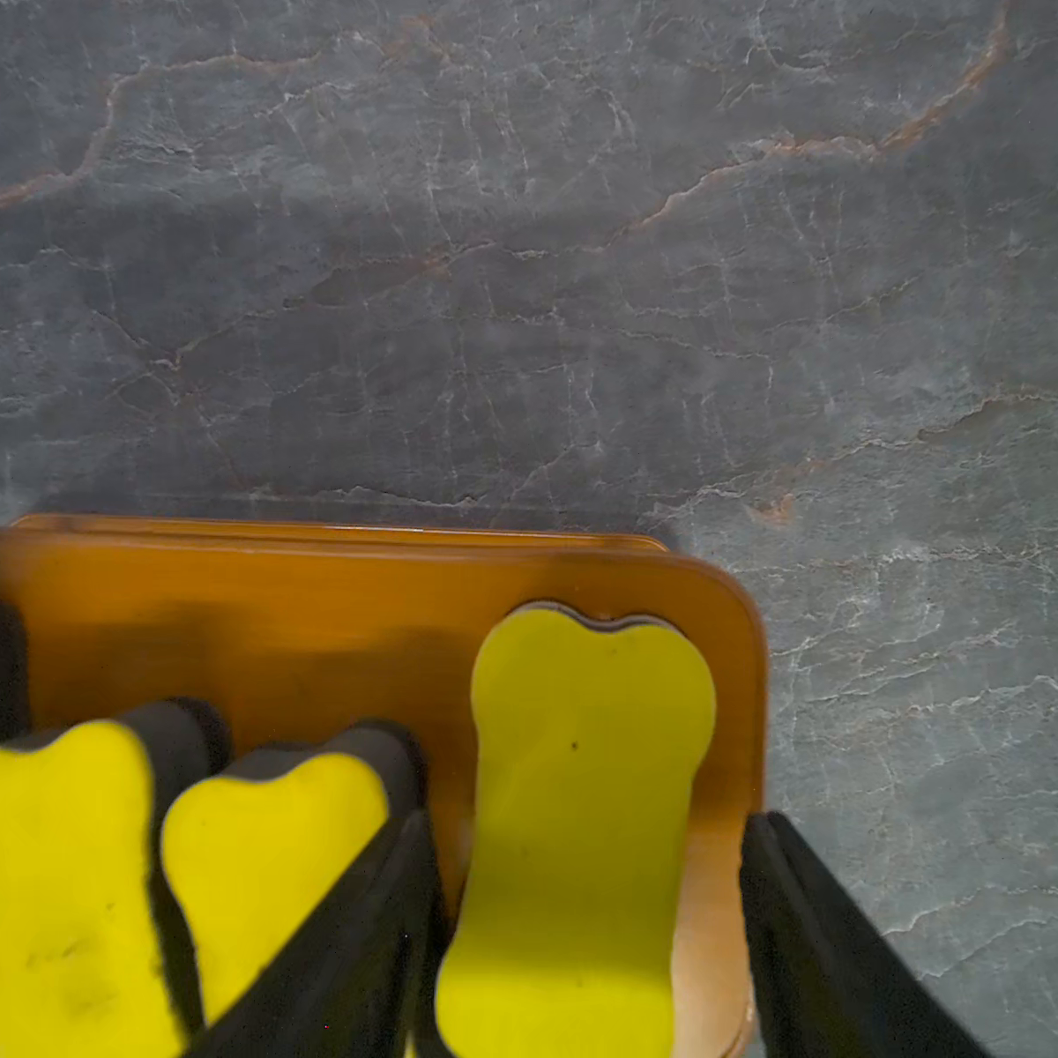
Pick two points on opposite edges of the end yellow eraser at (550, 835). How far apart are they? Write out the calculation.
Actual size ≈ 3.4 cm
Edges: (473, 826), (684, 851)
Size in the image = √((684 - 473)² + (851 - 826)²) = 212 px
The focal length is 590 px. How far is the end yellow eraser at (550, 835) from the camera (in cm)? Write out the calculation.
Depth = focal length × actual size / size in the image = 590 × 3.4 / 212 = 9.5 cm
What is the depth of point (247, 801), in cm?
9.7
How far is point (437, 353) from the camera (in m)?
0.263
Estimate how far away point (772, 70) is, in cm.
26.0
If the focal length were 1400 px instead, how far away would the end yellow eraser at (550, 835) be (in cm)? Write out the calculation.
Depth = focal length × actual size / size in the image = 1400 × 3.4 / 212 = 22.5 cm
